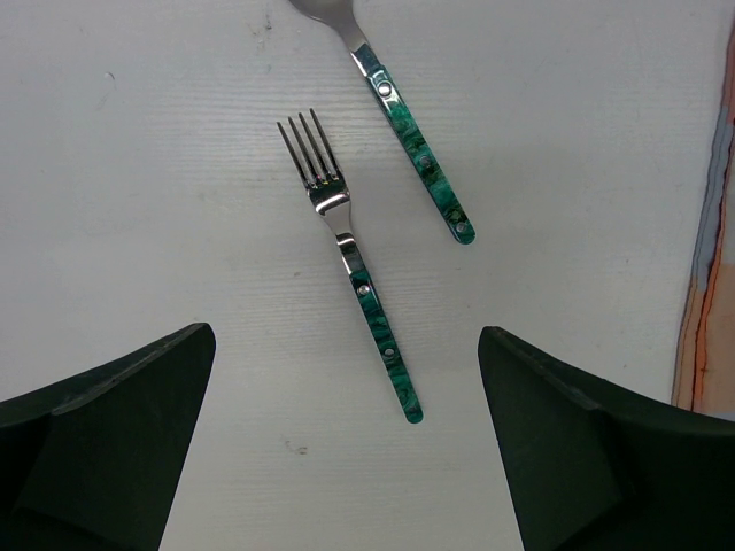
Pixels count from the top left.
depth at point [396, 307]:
292 mm
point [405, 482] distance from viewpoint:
326 mm
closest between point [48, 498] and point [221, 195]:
point [48, 498]
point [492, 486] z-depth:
327 mm
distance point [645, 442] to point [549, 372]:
39 mm
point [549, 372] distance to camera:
99 mm
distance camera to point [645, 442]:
60 mm
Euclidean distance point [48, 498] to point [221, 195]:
221 mm
